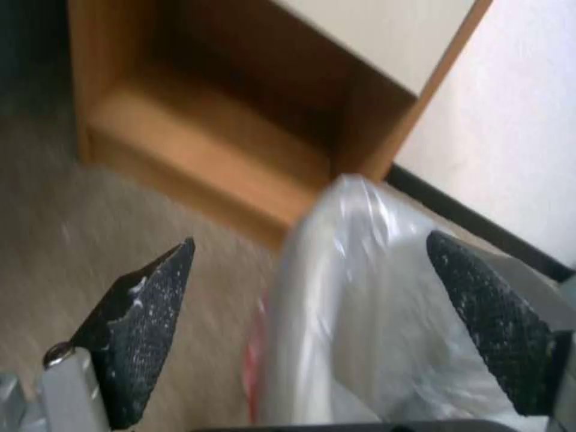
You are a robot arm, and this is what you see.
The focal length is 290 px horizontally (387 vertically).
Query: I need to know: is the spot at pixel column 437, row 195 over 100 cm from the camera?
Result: no
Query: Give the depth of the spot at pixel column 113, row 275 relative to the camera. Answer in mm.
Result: 361 mm
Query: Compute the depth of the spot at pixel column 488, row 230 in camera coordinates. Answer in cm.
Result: 85.4 cm
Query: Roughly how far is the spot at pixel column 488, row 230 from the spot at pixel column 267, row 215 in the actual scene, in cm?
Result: 74.3 cm
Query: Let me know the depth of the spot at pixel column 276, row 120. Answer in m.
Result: 0.577 m
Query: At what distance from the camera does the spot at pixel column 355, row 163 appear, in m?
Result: 0.467 m
